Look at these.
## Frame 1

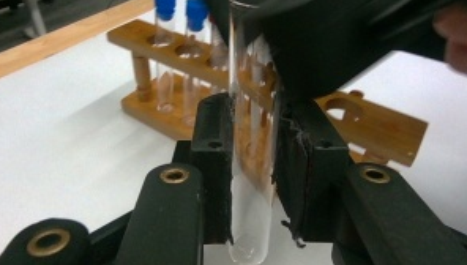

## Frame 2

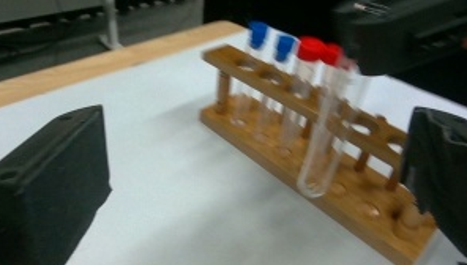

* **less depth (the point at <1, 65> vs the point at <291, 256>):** The point at <291, 256>.
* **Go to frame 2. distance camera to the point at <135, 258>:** 25.1cm.
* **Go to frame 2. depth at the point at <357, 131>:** 24.9cm.
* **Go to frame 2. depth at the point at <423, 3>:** 12.5cm.
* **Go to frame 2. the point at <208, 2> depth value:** 156.3cm.
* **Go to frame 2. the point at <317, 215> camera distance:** 29.8cm.
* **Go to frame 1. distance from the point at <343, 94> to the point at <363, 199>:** 16.5cm.
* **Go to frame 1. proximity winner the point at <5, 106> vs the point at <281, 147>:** The point at <281, 147>.
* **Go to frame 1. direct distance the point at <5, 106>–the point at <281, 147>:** 34.1cm.
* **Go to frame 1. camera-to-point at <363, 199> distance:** 6.6cm.
